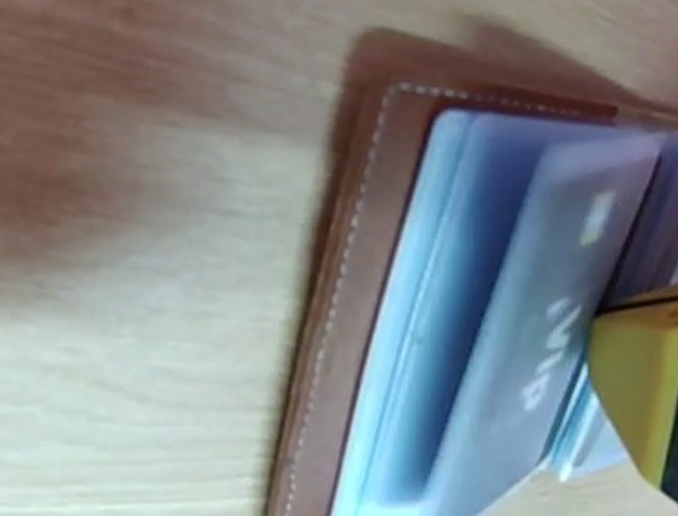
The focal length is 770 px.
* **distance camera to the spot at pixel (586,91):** 144 mm
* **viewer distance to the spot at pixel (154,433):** 137 mm
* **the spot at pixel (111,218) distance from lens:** 113 mm
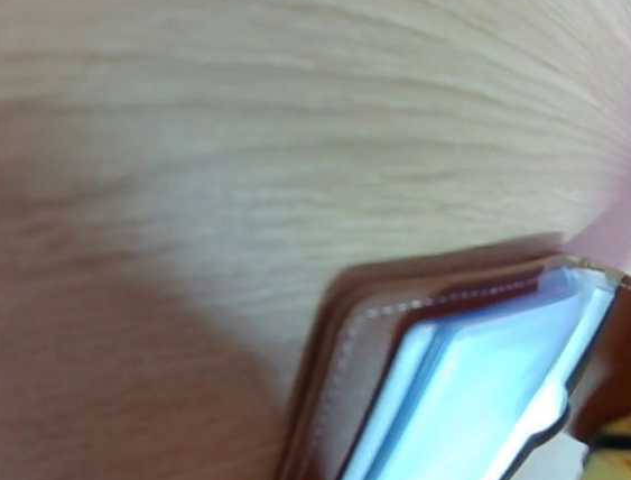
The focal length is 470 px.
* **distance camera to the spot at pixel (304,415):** 70 mm
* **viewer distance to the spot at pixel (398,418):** 77 mm
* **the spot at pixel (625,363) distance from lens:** 120 mm
